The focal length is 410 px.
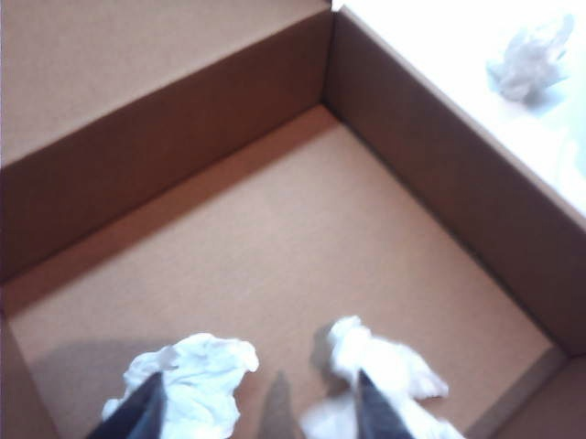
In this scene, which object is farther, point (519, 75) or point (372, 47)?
point (519, 75)

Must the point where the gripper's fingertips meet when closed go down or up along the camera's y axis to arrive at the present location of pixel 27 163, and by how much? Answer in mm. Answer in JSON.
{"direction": "up", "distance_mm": 59}

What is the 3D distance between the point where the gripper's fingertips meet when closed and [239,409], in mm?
89

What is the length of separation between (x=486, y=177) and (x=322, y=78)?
0.103 meters

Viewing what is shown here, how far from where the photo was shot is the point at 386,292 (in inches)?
7.75

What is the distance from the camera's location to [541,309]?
18.8cm

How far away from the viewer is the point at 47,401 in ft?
0.558

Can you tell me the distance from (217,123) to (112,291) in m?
0.092

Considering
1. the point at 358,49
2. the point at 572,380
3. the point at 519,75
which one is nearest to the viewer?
the point at 572,380

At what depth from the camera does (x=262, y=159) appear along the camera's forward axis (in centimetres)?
22.5

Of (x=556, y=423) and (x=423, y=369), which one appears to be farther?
(x=423, y=369)

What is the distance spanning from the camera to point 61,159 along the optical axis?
0.161m

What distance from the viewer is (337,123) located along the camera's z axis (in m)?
0.237

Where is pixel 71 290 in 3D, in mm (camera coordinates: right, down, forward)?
(-104, 32, 190)

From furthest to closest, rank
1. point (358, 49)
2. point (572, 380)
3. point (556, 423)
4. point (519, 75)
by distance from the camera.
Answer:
point (519, 75), point (358, 49), point (572, 380), point (556, 423)

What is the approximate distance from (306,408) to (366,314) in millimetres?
49

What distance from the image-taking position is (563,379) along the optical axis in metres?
0.173

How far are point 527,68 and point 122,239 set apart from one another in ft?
0.781

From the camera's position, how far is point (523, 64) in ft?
0.769

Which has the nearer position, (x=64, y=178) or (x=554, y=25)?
(x=64, y=178)

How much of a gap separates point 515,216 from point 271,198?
0.369 feet

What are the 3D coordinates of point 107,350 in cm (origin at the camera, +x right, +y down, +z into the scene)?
(-8.3, 5.6, 18.0)

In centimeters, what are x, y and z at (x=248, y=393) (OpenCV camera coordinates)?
(-2.2, 7.3, 17.6)

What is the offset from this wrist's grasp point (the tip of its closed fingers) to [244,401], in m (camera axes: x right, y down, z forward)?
(-0.014, 0.038, 0.079)

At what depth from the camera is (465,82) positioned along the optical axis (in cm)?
26.0

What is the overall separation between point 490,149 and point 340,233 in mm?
79

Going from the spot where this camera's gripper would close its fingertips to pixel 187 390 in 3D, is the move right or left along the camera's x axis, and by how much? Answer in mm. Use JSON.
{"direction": "left", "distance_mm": 31}
